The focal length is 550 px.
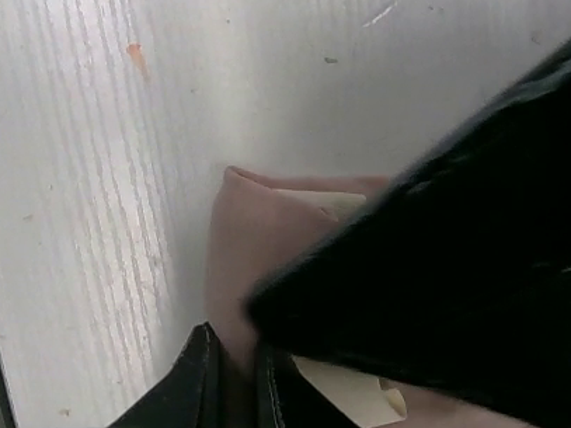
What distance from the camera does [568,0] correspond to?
0.511ft

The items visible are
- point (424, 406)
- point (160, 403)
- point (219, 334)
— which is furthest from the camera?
point (424, 406)

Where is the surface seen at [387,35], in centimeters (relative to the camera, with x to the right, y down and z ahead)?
(2.7, -4.7, 15.2)

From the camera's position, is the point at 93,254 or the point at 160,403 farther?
the point at 93,254

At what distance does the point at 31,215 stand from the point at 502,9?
0.14m

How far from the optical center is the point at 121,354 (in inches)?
6.05

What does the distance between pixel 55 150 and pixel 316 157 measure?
0.233 feet

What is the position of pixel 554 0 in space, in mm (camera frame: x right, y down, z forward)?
(72, -57, 155)

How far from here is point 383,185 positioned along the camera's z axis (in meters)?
0.15

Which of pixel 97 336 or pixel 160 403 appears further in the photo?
pixel 97 336

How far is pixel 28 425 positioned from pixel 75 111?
9.2 cm

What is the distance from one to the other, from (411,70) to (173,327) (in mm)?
97

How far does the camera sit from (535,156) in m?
0.08

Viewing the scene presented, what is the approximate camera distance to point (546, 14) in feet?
0.51

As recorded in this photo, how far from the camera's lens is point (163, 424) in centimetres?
8.1

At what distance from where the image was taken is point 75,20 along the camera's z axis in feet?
0.47

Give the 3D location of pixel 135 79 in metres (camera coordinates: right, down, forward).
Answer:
(-0.040, -0.036, 0.146)

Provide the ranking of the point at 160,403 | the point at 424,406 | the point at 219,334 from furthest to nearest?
the point at 424,406, the point at 219,334, the point at 160,403

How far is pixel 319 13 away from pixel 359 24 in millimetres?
11

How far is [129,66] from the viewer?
0.15 meters

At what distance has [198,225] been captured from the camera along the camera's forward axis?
15.2cm

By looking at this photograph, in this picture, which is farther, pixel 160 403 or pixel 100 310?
pixel 100 310

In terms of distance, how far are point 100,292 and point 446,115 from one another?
108 mm
